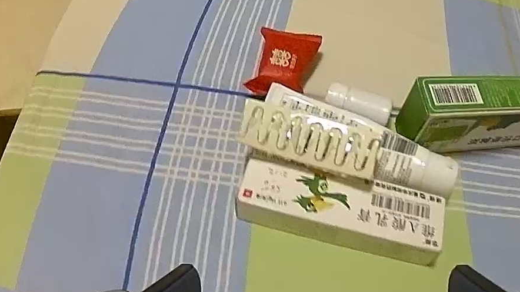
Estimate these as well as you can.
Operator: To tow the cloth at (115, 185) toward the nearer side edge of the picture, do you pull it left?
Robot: yes
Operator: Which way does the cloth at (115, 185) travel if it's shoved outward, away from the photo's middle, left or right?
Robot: left
